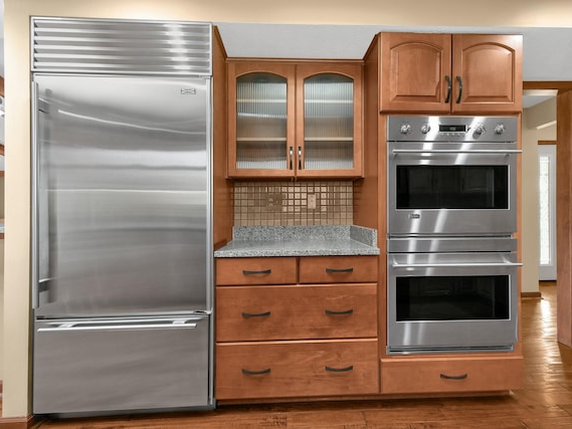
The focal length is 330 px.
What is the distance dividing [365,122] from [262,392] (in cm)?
180

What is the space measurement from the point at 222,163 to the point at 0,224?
4.59 ft

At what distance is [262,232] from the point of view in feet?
8.51

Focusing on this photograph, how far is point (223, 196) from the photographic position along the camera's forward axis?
2.20 meters

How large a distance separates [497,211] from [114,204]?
216 centimetres

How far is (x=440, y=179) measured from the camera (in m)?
1.95

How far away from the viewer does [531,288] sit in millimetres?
4197

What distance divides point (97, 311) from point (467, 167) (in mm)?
2239

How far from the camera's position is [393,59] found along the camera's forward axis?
1.93m

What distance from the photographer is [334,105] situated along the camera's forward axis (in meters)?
2.34

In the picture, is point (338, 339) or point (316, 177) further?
point (316, 177)

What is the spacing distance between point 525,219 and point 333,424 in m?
3.94

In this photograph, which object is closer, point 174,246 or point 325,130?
point 174,246

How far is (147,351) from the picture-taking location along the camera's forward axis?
1835 mm

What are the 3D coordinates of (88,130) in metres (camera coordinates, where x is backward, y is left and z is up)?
(-1.80, 1.04, 0.45)

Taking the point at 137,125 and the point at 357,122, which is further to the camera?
the point at 357,122

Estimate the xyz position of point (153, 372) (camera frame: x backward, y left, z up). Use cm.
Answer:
(-184, 72, -86)

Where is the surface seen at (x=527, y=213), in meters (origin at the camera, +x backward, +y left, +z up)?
(-4.28, -3.15, 0.01)

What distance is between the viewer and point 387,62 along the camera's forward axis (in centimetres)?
193

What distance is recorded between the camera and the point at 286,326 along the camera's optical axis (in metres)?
1.90

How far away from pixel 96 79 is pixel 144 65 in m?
0.26
